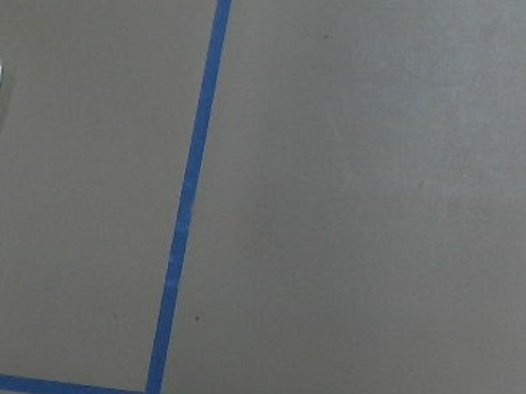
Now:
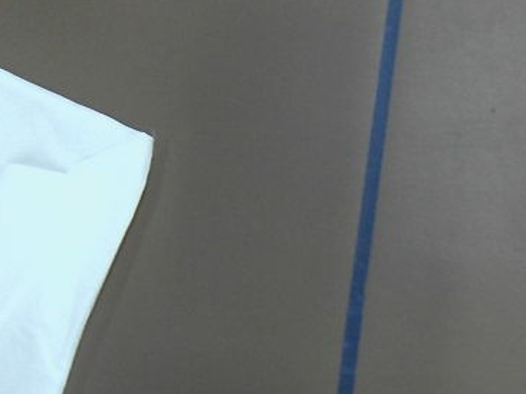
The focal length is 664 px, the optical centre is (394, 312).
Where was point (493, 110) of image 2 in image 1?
[325, 35]
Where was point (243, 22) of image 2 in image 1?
out of view
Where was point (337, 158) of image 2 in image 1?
[172, 83]
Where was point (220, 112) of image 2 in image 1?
[65, 41]
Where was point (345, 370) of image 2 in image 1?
[169, 282]
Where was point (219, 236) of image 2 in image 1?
[58, 157]
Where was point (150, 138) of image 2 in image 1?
out of view
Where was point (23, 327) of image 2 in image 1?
out of view
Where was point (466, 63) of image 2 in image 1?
out of view
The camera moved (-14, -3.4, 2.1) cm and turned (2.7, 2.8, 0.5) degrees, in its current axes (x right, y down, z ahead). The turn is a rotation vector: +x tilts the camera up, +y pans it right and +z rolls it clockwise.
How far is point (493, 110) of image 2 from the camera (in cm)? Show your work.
Same point in image 1: (325, 35)
Lens distortion: small
With the camera's turn undone = (325, 35) rotated by (-2.7, -2.8, -0.5) degrees = (291, 70)
Disparity in x = 291 − 493 = -202 px
Pixels from centre = 291 − 394 = -103 px
Depth = (focal length × move right − pixels from centre × move ahead) ÷ disparity = (664 × (-14) − (-103) × 2.1) ÷ (-202) = (-9296 − (-216.3)) ÷ (-202) = -9079.7 ÷ (-202) = 44.9 cm
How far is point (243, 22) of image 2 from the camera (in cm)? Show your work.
Same point in image 1: out of view, so can't triangulate
Estimated depth ≈ 45.5 cm
